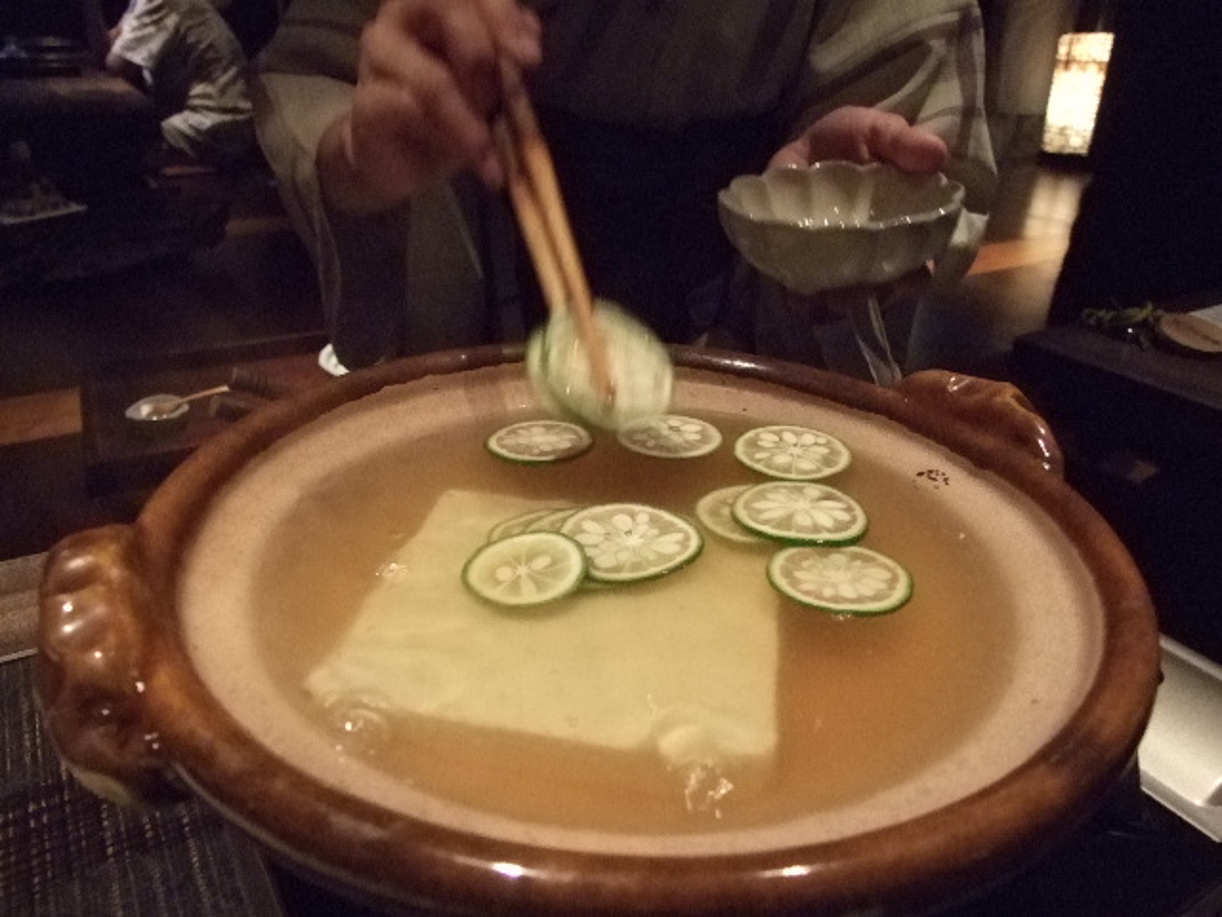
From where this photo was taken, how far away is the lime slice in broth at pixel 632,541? Approx. 0.508 meters.
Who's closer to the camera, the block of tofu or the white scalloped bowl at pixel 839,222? The block of tofu.
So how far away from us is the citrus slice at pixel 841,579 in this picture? Approx. 0.493 meters.
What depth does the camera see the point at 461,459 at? Approx. 0.566 meters.
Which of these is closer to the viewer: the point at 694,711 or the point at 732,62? The point at 694,711.
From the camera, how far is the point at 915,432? Approx. 0.562 meters.
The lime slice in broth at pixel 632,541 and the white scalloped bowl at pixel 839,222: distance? Approx. 0.201 meters.
